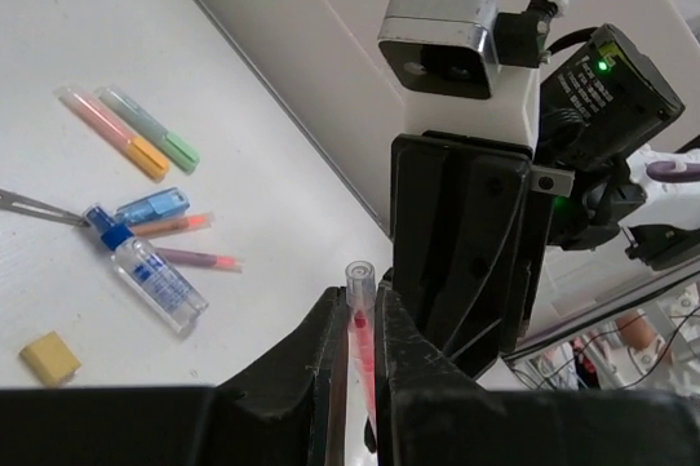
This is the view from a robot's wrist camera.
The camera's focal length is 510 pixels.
Q: Now find how far the eraser at (47,356) is from the bottle at (158,283). Use cm. Round it.
A: About 11 centimeters apart.
Q: the bottle at (158,283) how wide
Use cm. Round it.
A: About 4 centimeters across.
Q: What's the physical length of the bottle at (158,283) (cm)? Round it.
A: I'd put the bottle at (158,283) at 13 centimeters.
